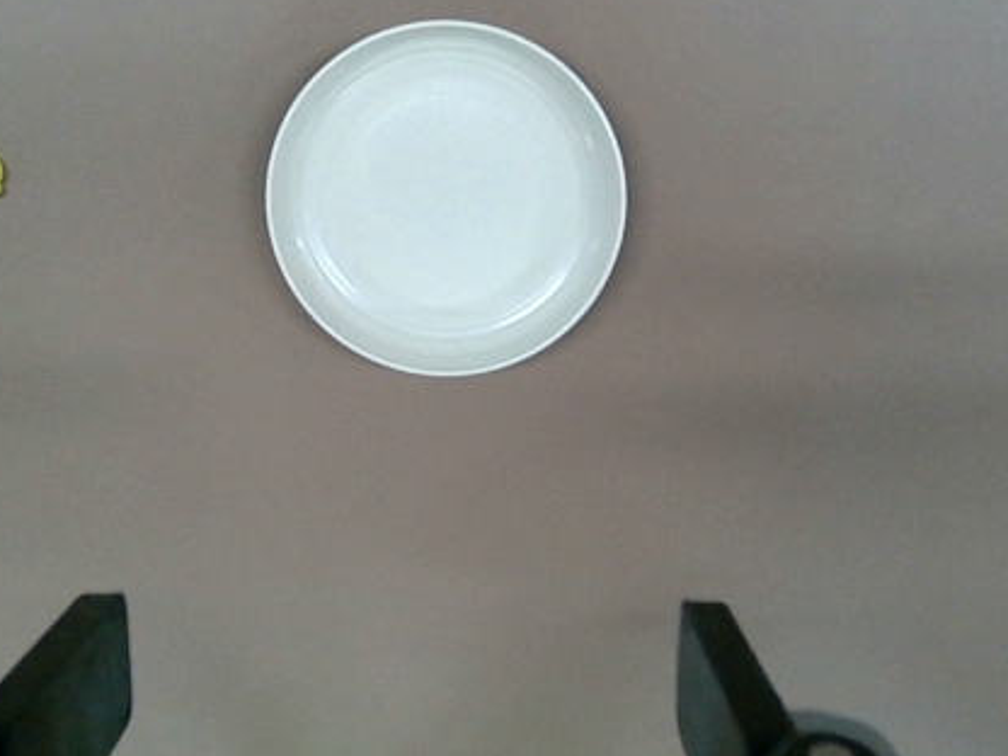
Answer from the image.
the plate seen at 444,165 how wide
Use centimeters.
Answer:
~19.7 cm
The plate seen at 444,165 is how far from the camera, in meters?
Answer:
~0.531 m
